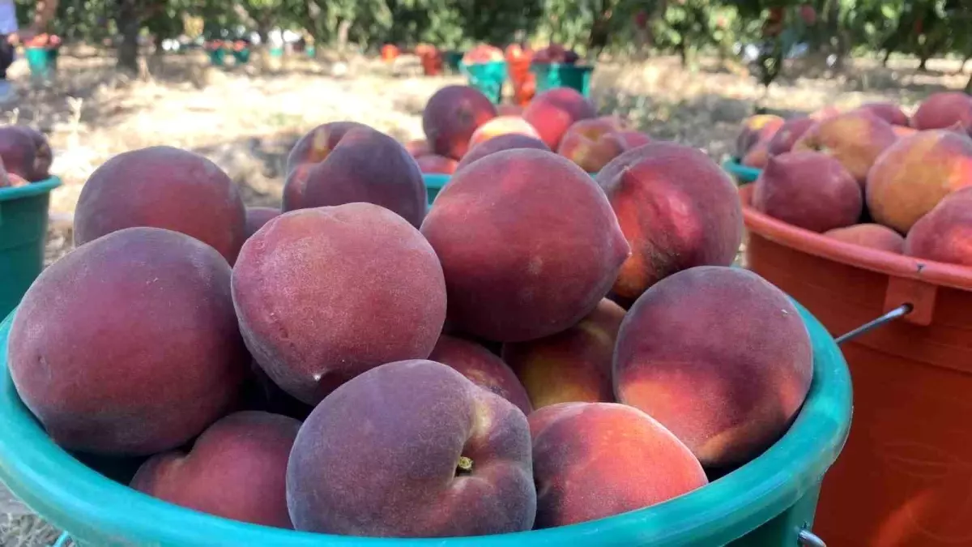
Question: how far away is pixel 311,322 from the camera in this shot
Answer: It's about 421 mm away.

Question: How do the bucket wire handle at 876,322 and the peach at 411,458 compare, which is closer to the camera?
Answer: The peach is nearer.

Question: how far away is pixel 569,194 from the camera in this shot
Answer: The depth is 485 mm.

